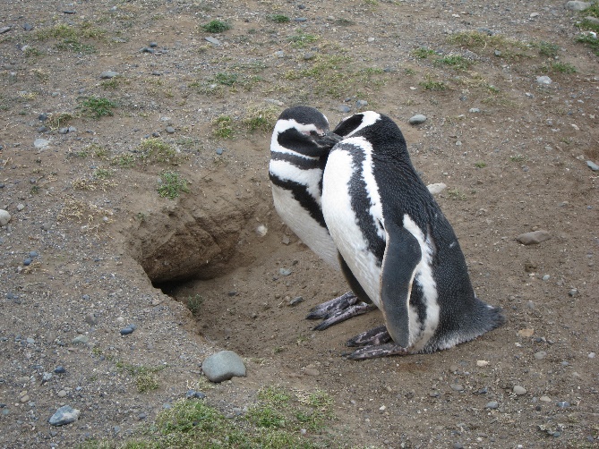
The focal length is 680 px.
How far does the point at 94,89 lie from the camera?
500cm

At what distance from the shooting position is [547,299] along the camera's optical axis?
363 cm

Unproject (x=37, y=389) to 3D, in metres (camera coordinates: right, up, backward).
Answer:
(-1.09, -0.69, -2.83)

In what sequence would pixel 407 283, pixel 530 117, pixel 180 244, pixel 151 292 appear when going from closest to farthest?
1. pixel 407 283
2. pixel 151 292
3. pixel 180 244
4. pixel 530 117

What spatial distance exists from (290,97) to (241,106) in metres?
0.42

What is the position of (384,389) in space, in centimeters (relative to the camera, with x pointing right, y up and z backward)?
(39, -75, -308)

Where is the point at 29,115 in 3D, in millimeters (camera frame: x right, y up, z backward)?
(-1866, 751, -4680)

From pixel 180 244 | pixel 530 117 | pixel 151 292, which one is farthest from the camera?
pixel 530 117

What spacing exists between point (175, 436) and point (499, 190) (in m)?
2.77

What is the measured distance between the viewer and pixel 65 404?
2756mm

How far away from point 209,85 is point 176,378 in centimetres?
287

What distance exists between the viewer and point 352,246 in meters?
3.21

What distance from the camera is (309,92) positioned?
525 centimetres

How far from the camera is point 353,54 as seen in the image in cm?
574

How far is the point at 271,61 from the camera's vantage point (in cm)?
558

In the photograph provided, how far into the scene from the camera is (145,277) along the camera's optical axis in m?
3.65

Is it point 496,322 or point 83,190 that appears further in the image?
point 83,190

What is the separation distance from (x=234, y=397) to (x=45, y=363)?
86 cm

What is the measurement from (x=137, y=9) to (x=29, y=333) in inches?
154

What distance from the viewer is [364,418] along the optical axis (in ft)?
9.37

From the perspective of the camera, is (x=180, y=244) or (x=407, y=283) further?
(x=180, y=244)

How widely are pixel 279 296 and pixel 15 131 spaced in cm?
208

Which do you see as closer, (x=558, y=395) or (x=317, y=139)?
(x=558, y=395)
